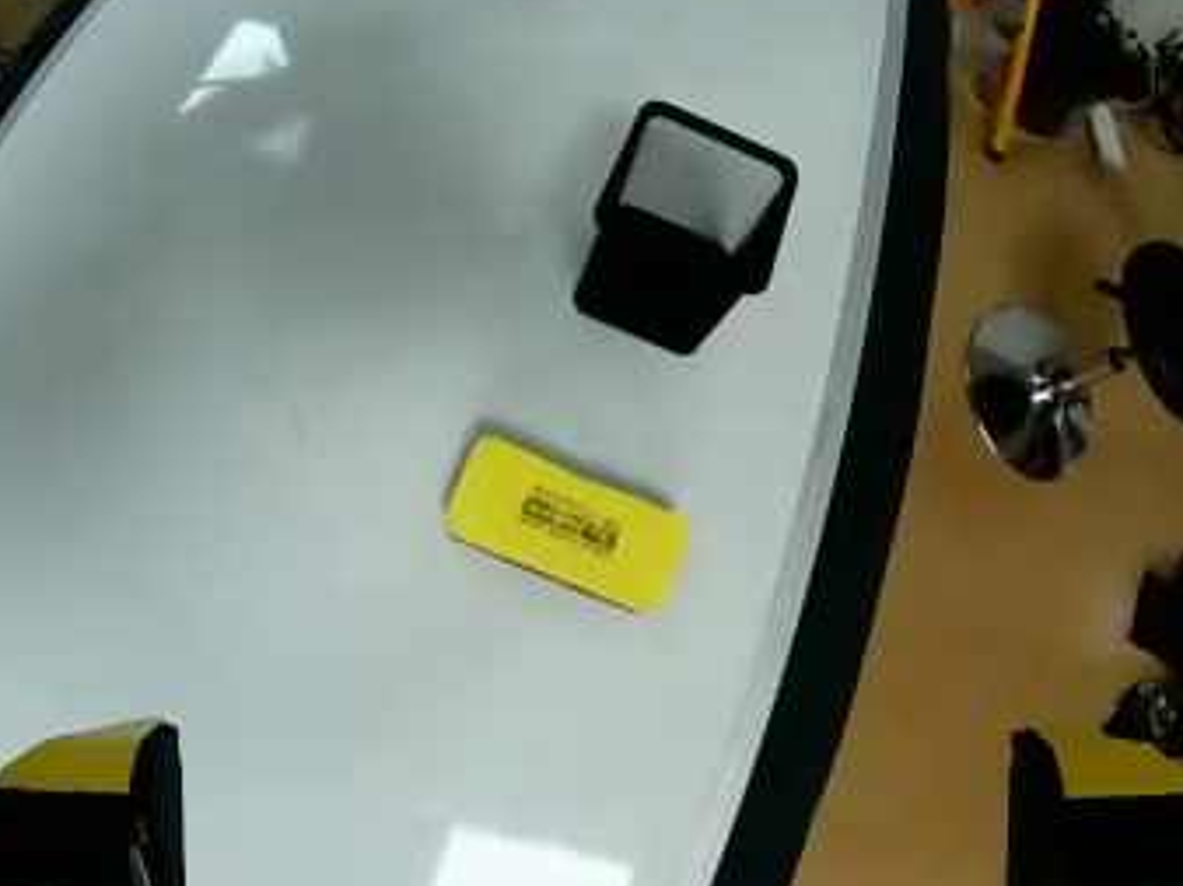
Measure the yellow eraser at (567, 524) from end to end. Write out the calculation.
Real size ≈ 11.0 cm
Edges: (456, 480), (677, 569)
Size in pixels = √((677 − 456)² + (569 − 480)²) = 238 px
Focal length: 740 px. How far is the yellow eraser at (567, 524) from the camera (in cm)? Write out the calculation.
Distance = focal length × real size / size in pixels = 740 × 11.0 / 238 = 34.2 cm
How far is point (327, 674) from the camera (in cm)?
32.5
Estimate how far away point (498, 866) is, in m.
0.315
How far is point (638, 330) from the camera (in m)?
0.390
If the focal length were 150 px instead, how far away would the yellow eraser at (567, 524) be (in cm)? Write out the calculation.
Distance = focal length × real size / size in pixels = 150 × 11.0 / 238 = 6.9 cm
